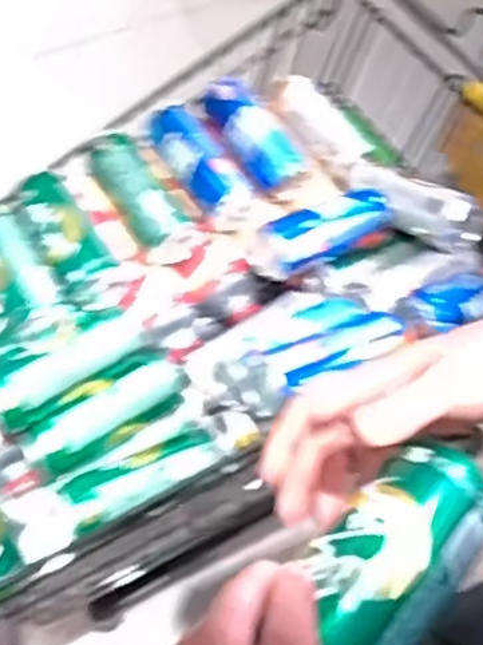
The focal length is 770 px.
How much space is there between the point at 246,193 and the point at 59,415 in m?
0.318

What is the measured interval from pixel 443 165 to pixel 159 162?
1000 mm

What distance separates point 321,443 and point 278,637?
171mm

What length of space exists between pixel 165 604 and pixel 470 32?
109.3cm

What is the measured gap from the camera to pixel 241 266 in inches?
34.34

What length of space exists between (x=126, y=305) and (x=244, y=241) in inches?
6.13

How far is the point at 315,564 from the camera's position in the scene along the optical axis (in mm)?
359

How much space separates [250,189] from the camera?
0.883m

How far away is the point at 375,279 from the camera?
2.787 ft

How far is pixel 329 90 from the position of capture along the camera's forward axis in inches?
39.43

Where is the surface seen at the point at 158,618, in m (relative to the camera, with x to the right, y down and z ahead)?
(-0.145, 0.509, 1.432)

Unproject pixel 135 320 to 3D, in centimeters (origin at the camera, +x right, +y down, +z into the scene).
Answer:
(-11.2, -0.5, 82.3)

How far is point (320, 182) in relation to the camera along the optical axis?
0.940m

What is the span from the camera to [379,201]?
883 mm

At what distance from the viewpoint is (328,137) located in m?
0.974

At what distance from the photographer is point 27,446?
2.623ft

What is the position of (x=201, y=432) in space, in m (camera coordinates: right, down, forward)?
(-0.043, 0.113, 0.839)
